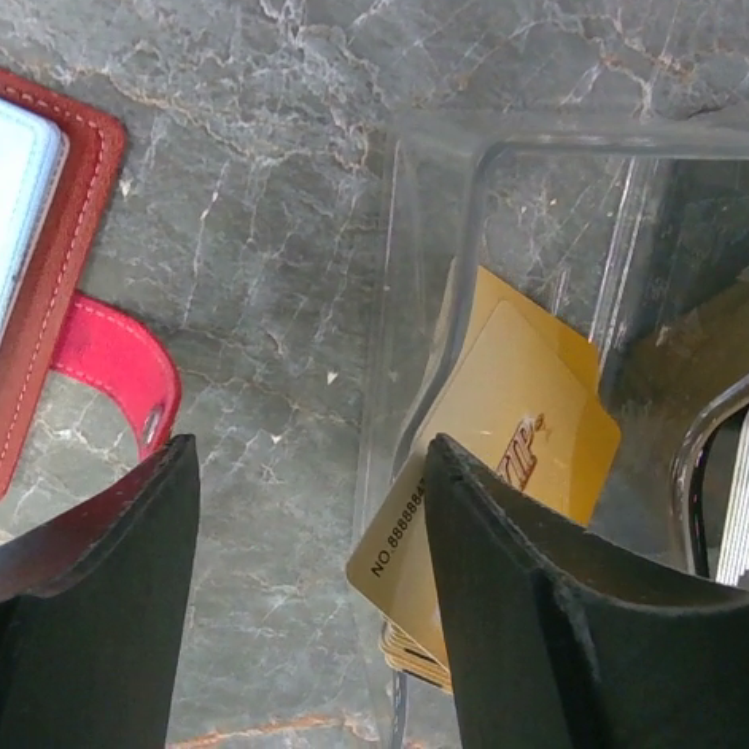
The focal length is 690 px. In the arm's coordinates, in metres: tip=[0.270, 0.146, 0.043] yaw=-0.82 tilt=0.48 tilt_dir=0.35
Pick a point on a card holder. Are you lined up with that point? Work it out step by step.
Card holder: pixel (70, 336)
Going straight down, the gripper lands at: (282, 369)
Offset right in the image ≈ -0.051 m
Offset up in the image ≈ 0.015 m
Image right, in the arm's axes = (cos(yaw), sin(yaw)) = (cos(-0.82), sin(-0.82)) = (0.682, -0.731)
Image up, in the arm's axes = (-sin(yaw), cos(yaw)) = (0.731, 0.682)
Move = offset right * image right + offset up * image up = -0.051 * (0.682, -0.731) + 0.015 * (0.731, 0.682) = (-0.024, 0.048) m
New position = tip + move = (0.270, 0.146) + (-0.024, 0.048) = (0.246, 0.194) m
Distance to move = sqrt((-0.024)^2 + 0.048^2) = 0.054 m
Lined up (within 0.02 m)? 0.054 >= 0.02, so no
